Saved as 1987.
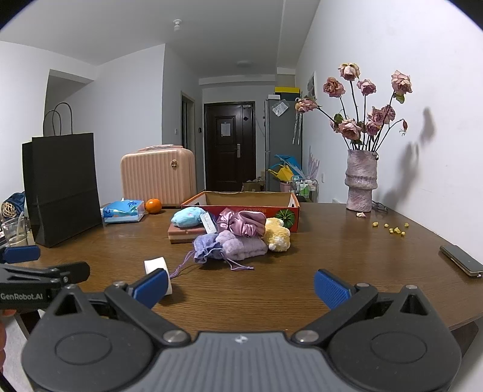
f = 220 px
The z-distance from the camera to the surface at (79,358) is 37mm.
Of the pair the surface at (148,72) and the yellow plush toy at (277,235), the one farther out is the surface at (148,72).
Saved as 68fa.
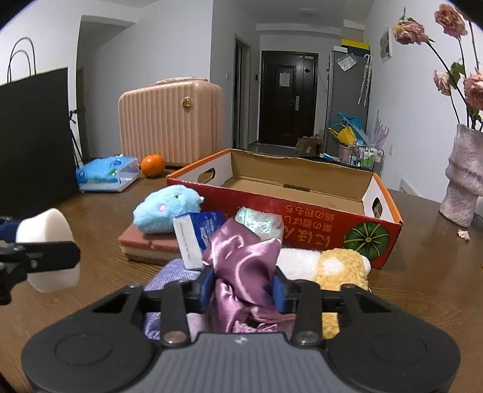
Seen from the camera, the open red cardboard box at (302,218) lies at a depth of 259mm.
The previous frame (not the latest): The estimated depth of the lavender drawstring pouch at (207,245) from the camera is 425mm.
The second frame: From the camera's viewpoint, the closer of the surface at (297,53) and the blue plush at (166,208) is the blue plush at (166,208).
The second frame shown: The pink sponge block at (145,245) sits 242mm from the camera.
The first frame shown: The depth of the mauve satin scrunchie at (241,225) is 429mm.
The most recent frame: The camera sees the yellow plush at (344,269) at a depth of 175mm.
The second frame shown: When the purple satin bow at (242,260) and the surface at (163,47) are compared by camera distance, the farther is the surface at (163,47).
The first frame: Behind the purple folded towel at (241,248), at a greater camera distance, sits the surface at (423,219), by 184mm.
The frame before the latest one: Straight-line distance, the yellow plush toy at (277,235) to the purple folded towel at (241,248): 84mm.
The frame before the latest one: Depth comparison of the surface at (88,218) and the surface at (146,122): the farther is the surface at (146,122).
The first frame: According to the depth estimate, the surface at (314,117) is 2300mm from the camera.
